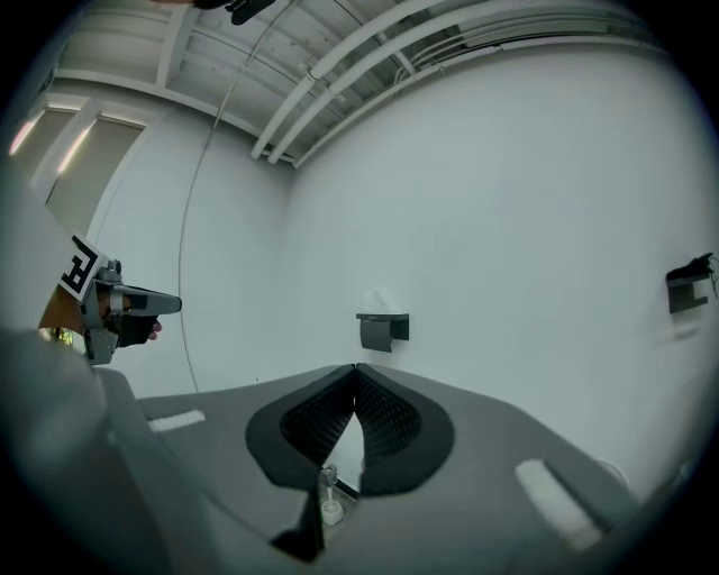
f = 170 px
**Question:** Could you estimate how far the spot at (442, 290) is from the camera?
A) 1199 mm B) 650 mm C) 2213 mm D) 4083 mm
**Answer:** B

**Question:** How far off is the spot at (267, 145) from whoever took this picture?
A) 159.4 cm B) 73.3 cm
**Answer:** A

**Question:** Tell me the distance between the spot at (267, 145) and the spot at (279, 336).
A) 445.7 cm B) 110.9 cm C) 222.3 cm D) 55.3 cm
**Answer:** C

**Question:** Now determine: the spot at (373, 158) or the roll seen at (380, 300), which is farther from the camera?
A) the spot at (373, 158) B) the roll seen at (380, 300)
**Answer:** A

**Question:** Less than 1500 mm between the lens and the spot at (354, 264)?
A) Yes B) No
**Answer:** A

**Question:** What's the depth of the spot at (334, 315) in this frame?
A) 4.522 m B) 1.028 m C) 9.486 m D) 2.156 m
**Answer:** B

